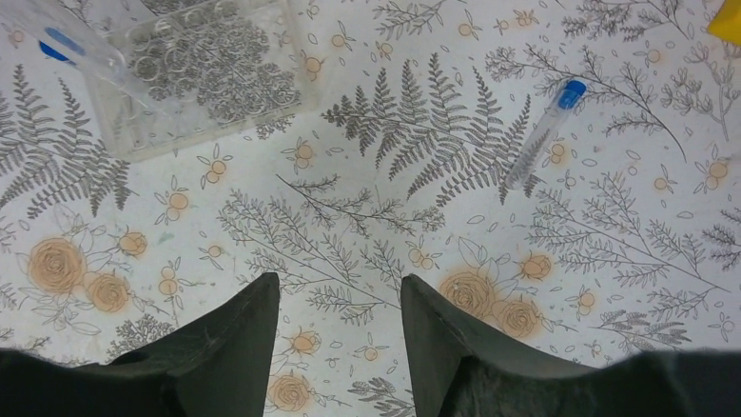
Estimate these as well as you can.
to line up with the blue cap near (574, 89), should the gripper go left or right? Answer: right
To come in line with the gripper, should the floral table cover near (95, 248) be moved right or left in this photo? Answer: right
Picture-wise, does getting the blue cap near (574, 89) to the floral table cover near (95, 248) require moving it down or up? Answer: down
